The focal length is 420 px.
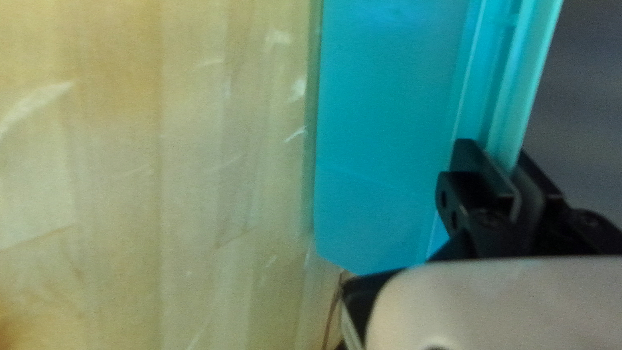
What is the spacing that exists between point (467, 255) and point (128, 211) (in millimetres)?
102

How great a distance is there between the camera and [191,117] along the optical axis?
145 millimetres

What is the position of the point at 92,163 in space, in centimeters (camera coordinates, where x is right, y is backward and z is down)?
(-6.1, -11.9, -0.3)

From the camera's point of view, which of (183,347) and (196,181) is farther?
(183,347)

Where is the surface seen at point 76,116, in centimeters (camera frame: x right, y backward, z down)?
(-6.1, -11.1, -1.5)

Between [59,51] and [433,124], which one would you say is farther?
[433,124]

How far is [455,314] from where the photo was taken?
70 millimetres

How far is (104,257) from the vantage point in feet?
0.436

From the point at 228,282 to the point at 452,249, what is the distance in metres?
0.119

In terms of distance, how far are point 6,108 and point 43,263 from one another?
0.044 metres

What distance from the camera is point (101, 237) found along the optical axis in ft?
0.426

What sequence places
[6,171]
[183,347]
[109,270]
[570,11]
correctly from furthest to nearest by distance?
[570,11], [183,347], [109,270], [6,171]

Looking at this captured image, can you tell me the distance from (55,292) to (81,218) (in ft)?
0.072

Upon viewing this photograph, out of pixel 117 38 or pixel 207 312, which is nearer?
pixel 117 38

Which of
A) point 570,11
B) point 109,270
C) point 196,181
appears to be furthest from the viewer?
point 570,11

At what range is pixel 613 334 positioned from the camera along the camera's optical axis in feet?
0.217

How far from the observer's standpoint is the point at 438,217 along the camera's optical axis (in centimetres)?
16.7

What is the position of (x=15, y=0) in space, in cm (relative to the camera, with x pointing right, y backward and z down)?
(-6.4, -9.2, -3.8)

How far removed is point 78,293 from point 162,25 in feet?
0.275

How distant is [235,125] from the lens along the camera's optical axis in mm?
167

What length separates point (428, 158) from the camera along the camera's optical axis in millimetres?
159

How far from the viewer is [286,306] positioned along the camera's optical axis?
26.0cm

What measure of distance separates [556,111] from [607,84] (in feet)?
0.217
